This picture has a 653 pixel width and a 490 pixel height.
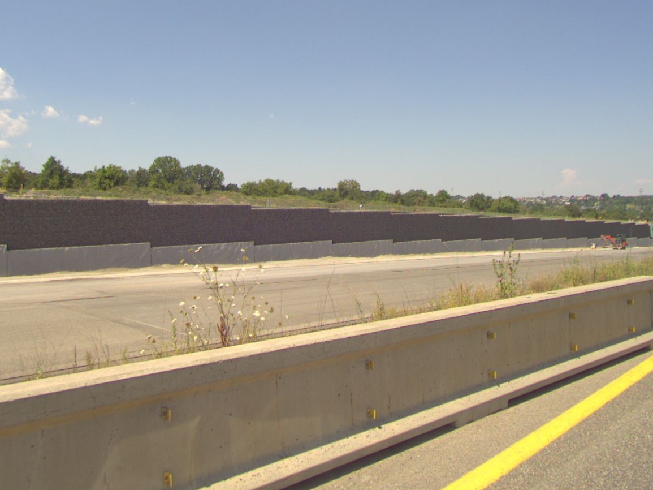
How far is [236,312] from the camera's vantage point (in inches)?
728

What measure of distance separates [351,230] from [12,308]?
4085 centimetres

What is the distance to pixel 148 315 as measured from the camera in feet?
57.4

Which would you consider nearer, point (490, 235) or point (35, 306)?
point (35, 306)

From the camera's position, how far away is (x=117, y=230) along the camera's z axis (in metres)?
37.1

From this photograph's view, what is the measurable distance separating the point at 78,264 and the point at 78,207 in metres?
3.60

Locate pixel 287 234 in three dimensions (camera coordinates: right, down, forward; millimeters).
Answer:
(-3522, -898, 49669)

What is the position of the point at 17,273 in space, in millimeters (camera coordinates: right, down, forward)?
(-18586, 1726, 31813)

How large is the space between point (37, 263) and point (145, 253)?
7.73m

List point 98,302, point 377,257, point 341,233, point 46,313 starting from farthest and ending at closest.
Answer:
point 341,233 → point 377,257 → point 98,302 → point 46,313

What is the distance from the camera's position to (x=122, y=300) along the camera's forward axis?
2081 cm

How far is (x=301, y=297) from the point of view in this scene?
887 inches

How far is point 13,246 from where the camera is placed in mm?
31787

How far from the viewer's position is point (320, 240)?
5271 centimetres

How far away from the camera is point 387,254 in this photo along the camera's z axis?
55.5 metres

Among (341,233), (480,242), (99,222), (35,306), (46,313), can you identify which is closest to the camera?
(46,313)

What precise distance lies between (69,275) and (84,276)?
121 cm

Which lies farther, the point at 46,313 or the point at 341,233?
the point at 341,233

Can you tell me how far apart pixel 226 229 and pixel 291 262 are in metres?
5.76

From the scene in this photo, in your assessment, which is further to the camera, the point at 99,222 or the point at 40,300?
the point at 99,222

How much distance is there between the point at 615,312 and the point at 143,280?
82.8ft

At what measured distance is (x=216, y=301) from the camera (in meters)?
20.9

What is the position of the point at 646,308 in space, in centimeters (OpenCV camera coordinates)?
(371, 69, 728)
